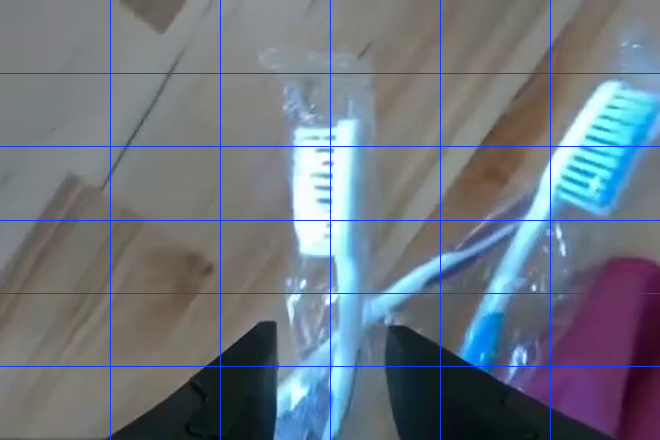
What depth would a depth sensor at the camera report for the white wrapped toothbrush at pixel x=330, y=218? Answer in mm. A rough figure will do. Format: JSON {"answer_mm": 129}
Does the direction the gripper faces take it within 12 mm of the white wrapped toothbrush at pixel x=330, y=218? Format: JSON {"answer": false}
